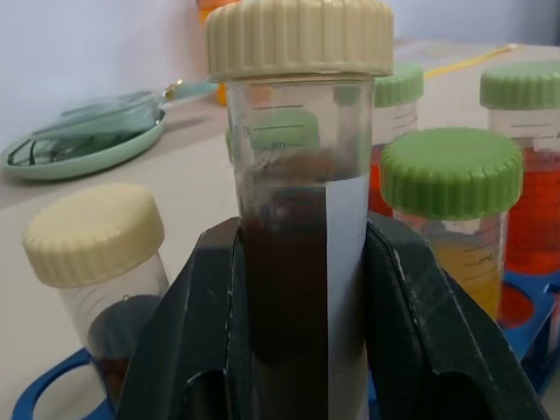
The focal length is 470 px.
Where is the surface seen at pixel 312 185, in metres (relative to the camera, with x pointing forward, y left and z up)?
(0.074, -0.005, 0.004)

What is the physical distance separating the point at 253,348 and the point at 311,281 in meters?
0.019

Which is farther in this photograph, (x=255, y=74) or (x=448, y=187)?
(x=448, y=187)

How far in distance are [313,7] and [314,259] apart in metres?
0.038

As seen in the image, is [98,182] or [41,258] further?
[98,182]

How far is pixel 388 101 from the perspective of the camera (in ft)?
0.660

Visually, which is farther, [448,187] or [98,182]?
[98,182]

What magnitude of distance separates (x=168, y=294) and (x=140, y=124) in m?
0.475

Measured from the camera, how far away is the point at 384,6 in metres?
0.072

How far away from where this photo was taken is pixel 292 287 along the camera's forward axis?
7.8cm

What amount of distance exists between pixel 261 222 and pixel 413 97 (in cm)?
14.9

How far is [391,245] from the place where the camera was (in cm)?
7.7

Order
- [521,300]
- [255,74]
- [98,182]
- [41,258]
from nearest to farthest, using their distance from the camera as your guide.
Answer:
[255,74] < [41,258] < [521,300] < [98,182]

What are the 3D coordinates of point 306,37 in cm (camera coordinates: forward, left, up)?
(6.5, -0.4, 2.5)

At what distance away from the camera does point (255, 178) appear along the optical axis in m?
0.077

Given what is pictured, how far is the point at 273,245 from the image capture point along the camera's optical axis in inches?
3.06

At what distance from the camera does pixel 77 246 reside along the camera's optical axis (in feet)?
0.357

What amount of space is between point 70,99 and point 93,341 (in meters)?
0.579

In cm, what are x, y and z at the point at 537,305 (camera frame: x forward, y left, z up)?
(17.0, -9.1, -3.4)

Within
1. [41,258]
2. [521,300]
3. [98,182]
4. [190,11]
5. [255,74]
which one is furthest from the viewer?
[190,11]

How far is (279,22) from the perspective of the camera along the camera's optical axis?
6.5cm

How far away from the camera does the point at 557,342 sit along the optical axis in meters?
0.202

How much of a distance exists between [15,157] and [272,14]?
21.56 inches
